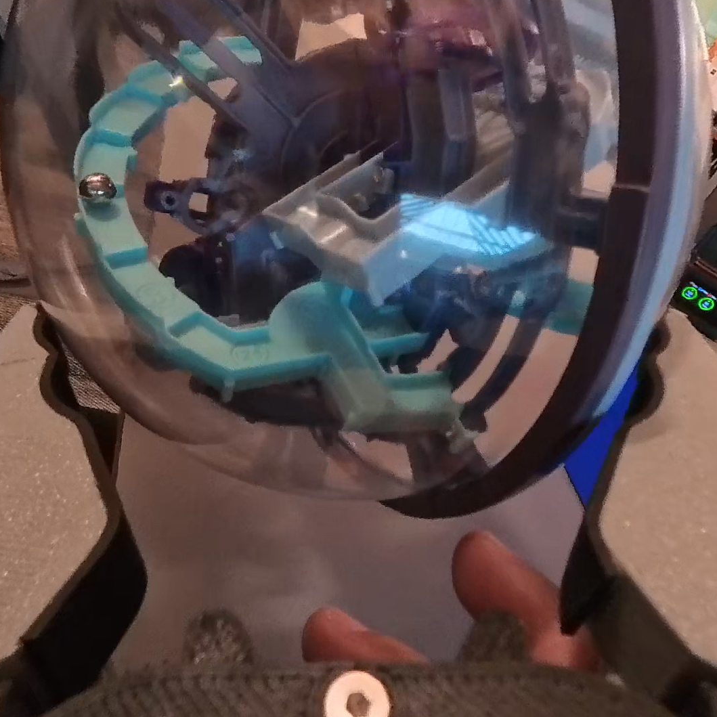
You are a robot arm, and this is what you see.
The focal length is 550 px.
Prompt: Do you think the steel ball at (97, 187) or point (613, 528) is closer to the camera?
Response: Going with point (613, 528).

Prompt: Depth to point (514, 344), please. (Unit: centimeters)
Response: I'd say 8.7 cm.

Prompt: depth of the teal track at (126, 266)
(Unit: centimeters)
Response: 9.7 cm from the camera.

Prompt: From the camera's point of view, is point (609, 53) more than 4.6 cm away? Yes or no?
Response: Yes.

Prompt: Tell me the distance between the camera and the maze ball at (338, 104). (Unit: centimeters)
Response: Somewhere near 8.9 cm.

Prompt: how far away is point (556, 577) from the camera in this shot
(Unit: centimeters)
Response: Depth: 25.4 cm.

Prompt: Does point (352, 158) appear closer to the camera than point (49, 615) in this picture? Yes or no?
Response: No.

Prompt: camera to point (339, 122) distance pls
(Unit: centimeters)
Response: Looks like 8.9 cm.

